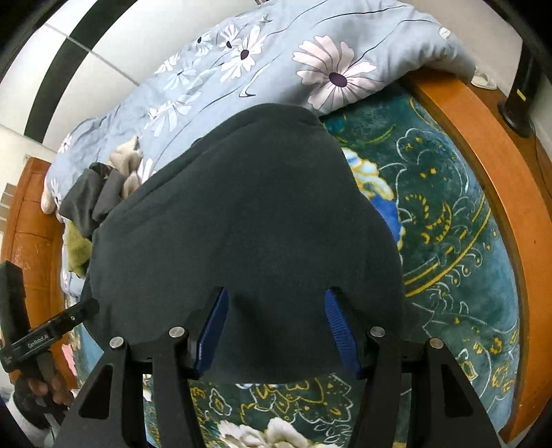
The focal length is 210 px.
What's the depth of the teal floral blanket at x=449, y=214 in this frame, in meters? 0.183 m
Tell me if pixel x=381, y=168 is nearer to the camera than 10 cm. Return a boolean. False
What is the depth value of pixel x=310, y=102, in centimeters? 26.0 cm
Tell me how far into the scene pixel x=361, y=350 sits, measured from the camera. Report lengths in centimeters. 6.8 cm
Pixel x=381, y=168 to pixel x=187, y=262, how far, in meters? 0.236 m
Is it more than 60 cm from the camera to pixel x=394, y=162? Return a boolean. False
